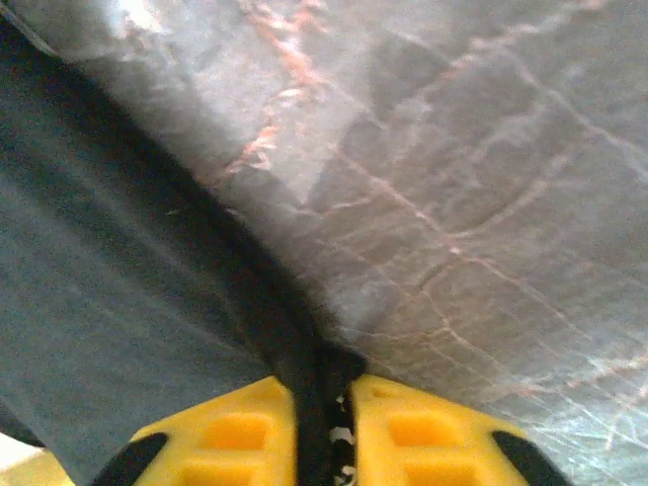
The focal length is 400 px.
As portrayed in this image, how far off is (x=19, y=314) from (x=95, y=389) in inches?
1.41

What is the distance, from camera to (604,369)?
0.063 meters

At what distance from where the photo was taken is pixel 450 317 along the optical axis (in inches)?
2.68

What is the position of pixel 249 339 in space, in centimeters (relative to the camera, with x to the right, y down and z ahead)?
(-1.5, 2.0, 7.8)

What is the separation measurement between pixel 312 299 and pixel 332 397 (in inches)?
0.84

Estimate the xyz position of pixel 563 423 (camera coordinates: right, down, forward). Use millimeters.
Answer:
(44, 35, 74)

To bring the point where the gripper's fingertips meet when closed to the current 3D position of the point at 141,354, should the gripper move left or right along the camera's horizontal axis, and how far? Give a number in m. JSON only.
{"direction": "left", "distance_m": 0.050}

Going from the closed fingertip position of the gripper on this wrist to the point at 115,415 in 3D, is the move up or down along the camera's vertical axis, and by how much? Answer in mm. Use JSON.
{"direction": "down", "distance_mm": 29}

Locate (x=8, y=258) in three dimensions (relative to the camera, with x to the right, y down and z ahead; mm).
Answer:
(-78, 5, 95)

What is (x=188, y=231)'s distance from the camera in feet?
0.233

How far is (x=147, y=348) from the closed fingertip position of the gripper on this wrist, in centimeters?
4.8

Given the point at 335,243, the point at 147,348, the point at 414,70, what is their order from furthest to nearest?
the point at 147,348
the point at 335,243
the point at 414,70

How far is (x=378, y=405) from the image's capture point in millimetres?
72

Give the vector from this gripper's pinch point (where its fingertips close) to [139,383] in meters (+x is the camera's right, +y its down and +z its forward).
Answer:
(-0.056, 0.007, 0.023)

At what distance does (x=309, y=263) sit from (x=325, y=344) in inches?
0.90

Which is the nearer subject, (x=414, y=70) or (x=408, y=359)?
(x=414, y=70)

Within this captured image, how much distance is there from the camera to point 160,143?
0.068 m

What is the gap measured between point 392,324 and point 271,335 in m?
0.023

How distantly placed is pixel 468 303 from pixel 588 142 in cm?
3.0

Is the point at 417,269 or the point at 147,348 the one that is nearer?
the point at 417,269

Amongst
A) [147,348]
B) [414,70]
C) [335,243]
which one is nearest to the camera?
[414,70]

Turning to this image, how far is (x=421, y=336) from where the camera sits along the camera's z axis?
74 millimetres

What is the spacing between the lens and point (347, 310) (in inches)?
3.01

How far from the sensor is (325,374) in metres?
0.082

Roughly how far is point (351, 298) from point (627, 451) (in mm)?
58

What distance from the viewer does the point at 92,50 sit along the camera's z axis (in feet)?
0.202
